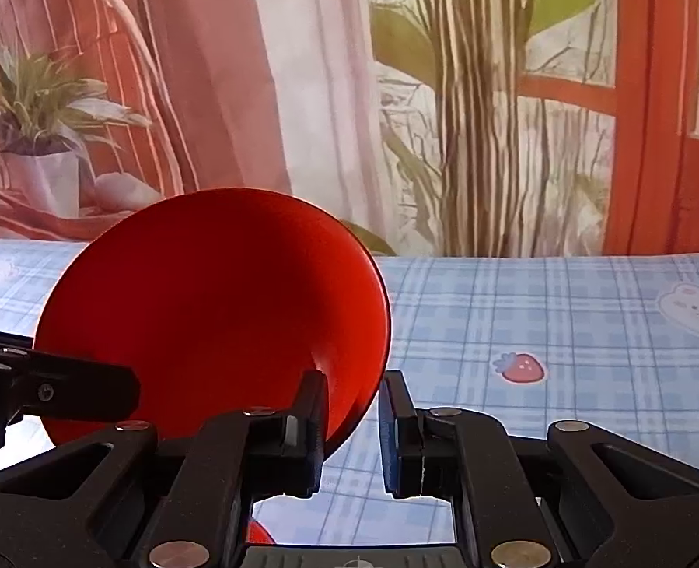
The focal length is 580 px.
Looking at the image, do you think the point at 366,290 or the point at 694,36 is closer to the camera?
the point at 366,290

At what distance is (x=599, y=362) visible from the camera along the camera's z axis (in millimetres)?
331

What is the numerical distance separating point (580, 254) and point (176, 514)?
466 millimetres

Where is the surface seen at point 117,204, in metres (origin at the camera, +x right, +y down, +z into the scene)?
(-0.267, -0.089, 0.629)

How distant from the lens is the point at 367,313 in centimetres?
16.9

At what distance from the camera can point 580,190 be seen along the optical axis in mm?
440

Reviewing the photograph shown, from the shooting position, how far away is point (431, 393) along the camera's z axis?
1.103 ft

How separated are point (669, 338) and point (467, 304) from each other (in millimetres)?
140

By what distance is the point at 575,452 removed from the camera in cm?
8.1

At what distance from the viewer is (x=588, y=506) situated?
0.228 ft

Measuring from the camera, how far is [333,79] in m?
0.467

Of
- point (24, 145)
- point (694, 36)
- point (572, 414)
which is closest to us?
point (572, 414)

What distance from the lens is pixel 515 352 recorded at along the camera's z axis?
350 mm

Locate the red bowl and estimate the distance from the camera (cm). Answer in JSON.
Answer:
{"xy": [224, 313], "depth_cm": 20.1}

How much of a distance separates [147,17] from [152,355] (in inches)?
15.85

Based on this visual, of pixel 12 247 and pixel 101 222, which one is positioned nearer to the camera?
pixel 12 247

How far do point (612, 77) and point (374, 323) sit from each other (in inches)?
13.02

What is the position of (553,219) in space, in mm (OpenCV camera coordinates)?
(171, -53, 469)
